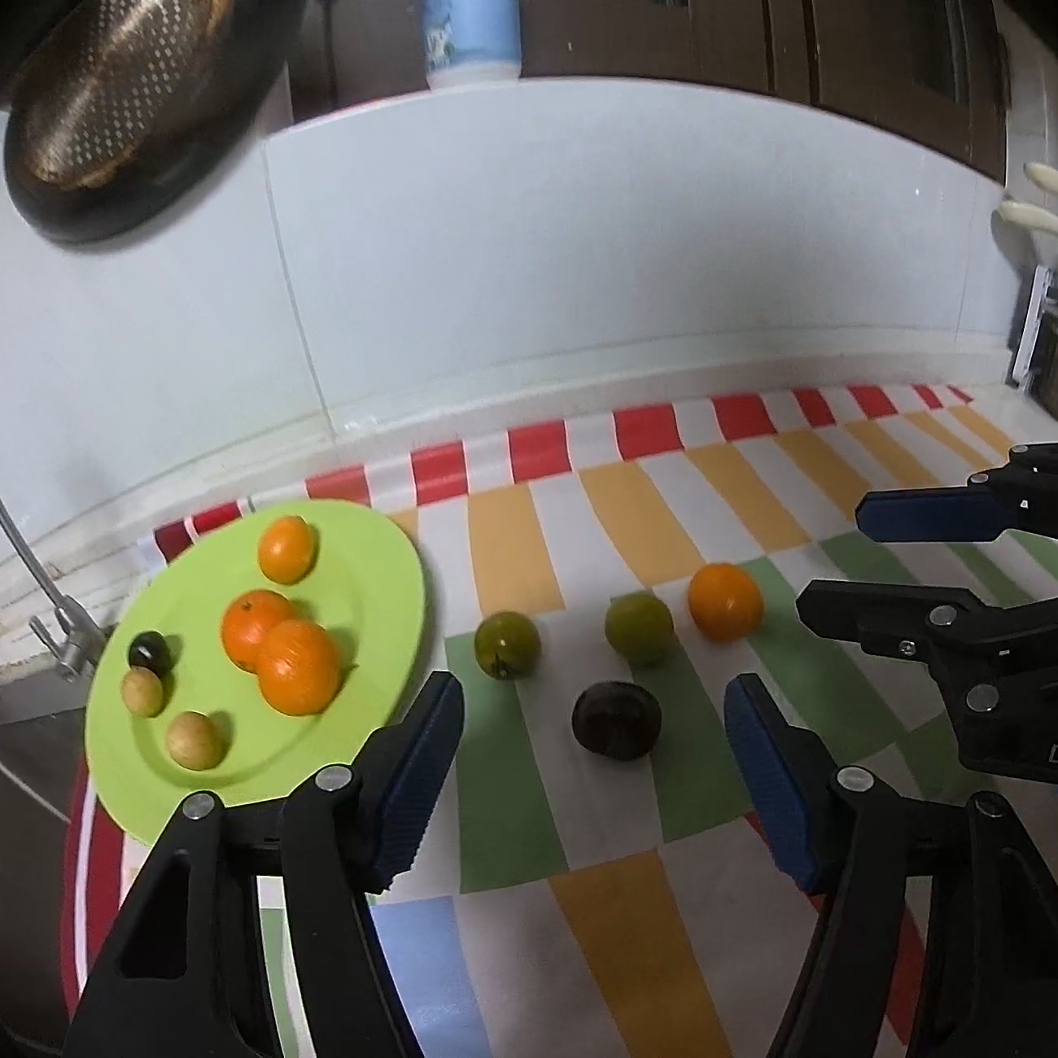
Which way would a fan aimed from the orange at (727,608) at the green fruit at (506,644) push the air, right or left as seen by the camera?

left

If the camera photo were rotated 180 degrees, which side of the green fruit at (506,644) would the orange at (727,608) appear on: left or right?

left

